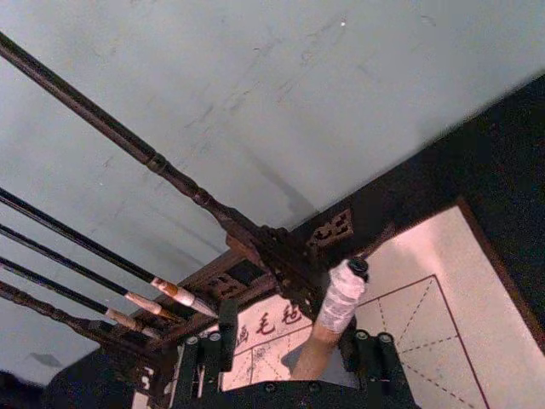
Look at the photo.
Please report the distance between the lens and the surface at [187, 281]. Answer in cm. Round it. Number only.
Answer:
32
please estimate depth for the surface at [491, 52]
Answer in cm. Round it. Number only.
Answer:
29
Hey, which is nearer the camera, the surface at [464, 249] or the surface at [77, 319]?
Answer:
surface at [464, 249]
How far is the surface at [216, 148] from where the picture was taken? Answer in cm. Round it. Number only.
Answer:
37
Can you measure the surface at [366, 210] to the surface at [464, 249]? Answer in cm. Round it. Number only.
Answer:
12
